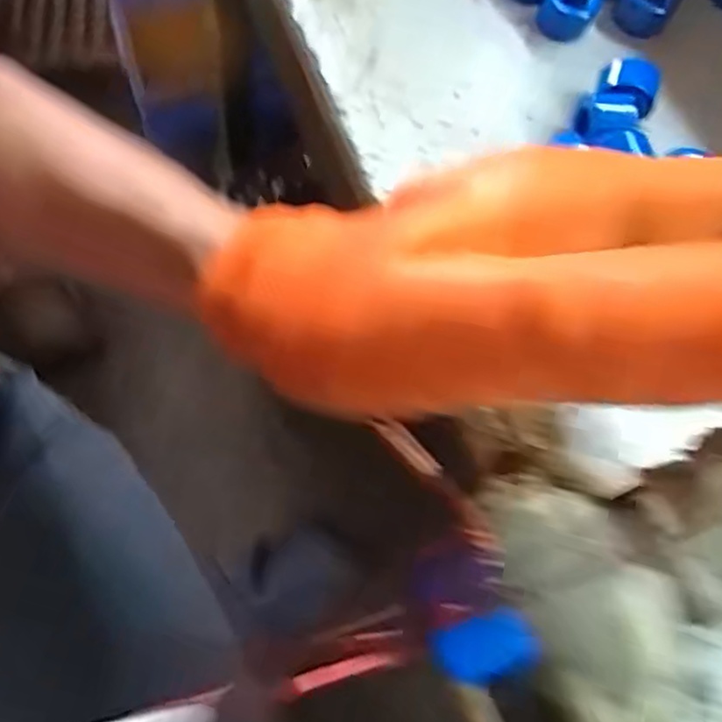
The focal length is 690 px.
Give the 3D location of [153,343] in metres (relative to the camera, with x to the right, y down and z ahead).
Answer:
(-0.311, -0.035, 1.002)

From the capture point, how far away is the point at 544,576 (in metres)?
0.18

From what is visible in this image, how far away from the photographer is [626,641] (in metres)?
0.18

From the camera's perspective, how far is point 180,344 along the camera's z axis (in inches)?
39.47

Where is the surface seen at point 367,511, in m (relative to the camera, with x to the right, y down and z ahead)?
(-0.002, 0.185, 1.001)

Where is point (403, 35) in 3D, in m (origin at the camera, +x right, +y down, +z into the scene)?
(0.021, -0.171, 0.340)

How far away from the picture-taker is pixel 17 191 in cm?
27.3

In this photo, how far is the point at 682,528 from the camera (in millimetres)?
204

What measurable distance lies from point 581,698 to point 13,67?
329 mm

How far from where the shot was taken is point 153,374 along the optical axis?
1.01 meters

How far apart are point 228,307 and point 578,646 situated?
0.394ft

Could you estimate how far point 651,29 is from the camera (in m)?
0.36

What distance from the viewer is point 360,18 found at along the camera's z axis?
340 mm

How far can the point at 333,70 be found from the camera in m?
0.33
